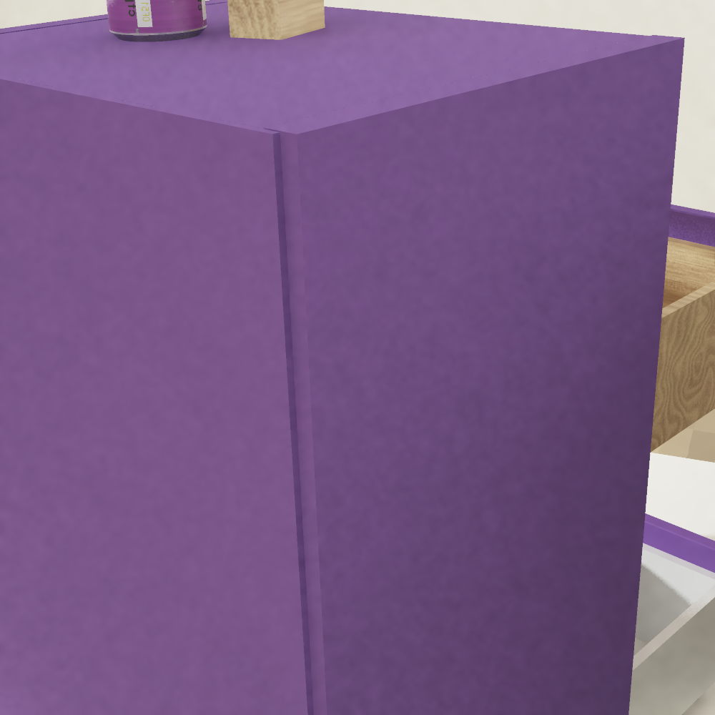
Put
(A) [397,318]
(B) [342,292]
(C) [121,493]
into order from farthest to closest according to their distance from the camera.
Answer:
(C) [121,493], (A) [397,318], (B) [342,292]

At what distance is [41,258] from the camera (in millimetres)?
544

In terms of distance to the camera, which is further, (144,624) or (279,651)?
(144,624)

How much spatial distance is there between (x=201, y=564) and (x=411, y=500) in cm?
10.4

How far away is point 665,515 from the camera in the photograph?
1177 mm

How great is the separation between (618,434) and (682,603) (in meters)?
0.35

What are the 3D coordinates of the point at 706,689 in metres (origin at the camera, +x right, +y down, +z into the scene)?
(0.276, 0.263, 0.907)

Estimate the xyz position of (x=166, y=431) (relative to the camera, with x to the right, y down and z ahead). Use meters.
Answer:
(-0.086, 0.033, 0.513)

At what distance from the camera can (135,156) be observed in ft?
1.52

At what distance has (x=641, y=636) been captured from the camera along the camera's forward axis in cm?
96.0

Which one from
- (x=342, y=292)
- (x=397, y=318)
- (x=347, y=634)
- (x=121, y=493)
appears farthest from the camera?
(x=121, y=493)

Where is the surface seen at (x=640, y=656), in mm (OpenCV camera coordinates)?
(200, 211, 808)

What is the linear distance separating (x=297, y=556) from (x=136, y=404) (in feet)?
0.36

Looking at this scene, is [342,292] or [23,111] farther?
[23,111]

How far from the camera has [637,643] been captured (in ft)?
3.14

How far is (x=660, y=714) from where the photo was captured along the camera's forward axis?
0.85m

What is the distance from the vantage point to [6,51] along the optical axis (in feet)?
1.96

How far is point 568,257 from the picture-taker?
0.54 metres

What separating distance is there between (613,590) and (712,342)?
0.604ft

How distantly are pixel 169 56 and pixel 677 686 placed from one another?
0.60 metres

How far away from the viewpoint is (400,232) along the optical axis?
44.9 centimetres

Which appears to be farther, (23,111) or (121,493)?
(121,493)

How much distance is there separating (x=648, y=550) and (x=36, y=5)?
3.57 metres
